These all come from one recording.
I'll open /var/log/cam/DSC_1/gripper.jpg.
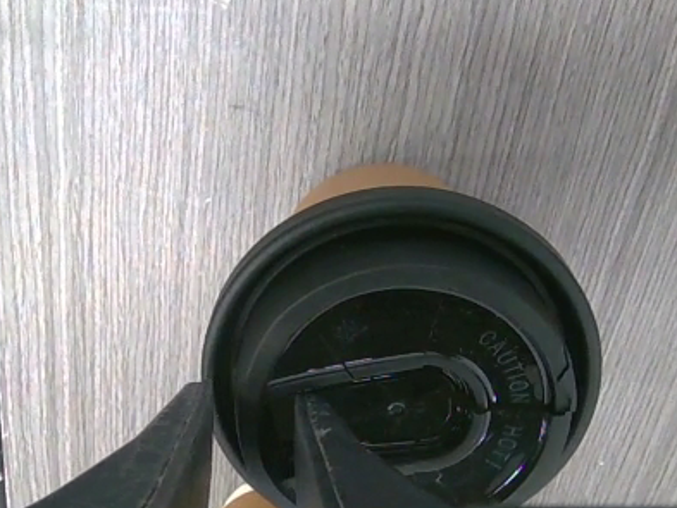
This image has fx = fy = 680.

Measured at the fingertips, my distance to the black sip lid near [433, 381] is 1.6in.
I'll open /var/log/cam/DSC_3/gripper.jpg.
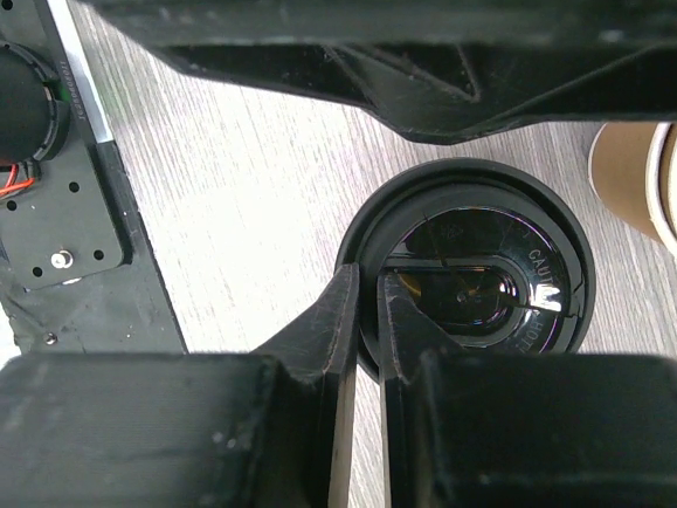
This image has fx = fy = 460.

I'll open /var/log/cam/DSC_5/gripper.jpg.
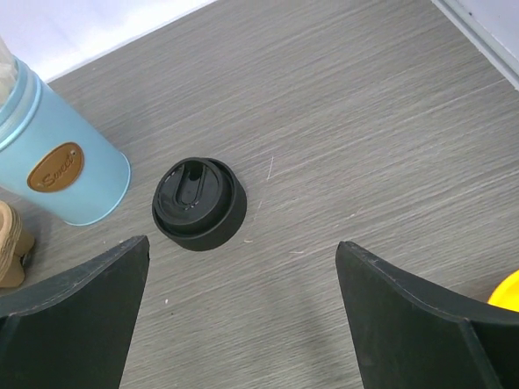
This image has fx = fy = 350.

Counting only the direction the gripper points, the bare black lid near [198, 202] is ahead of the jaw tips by 4.8in.
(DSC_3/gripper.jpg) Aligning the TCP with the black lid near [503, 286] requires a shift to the right.
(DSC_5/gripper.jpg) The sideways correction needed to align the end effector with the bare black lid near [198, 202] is 1.6in left.
